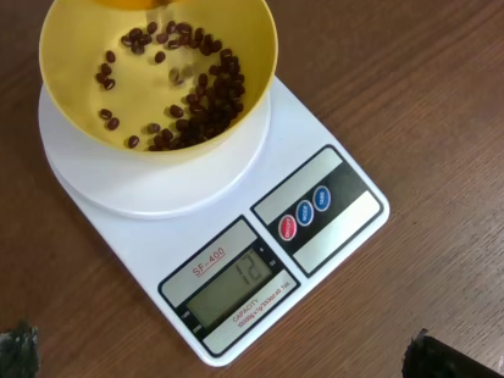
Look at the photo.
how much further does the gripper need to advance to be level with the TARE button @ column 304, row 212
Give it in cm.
About 15.1 centimeters.
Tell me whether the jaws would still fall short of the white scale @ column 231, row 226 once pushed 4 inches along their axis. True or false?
True.
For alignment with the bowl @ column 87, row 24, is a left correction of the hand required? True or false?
True.
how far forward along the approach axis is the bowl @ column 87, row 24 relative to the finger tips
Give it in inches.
About 6.9 inches.
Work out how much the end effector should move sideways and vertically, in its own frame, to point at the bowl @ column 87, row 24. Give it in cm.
7.9 centimeters left / 7.0 centimeters up.
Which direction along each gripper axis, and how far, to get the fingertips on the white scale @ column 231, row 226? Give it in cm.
0.2 centimeters right / 4.1 centimeters down / 14.3 centimeters forward.
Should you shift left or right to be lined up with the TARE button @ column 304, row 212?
Right.
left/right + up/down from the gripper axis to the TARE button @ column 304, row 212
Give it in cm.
4.8 centimeters right / 3.6 centimeters down.
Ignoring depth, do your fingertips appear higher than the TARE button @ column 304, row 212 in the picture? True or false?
False.
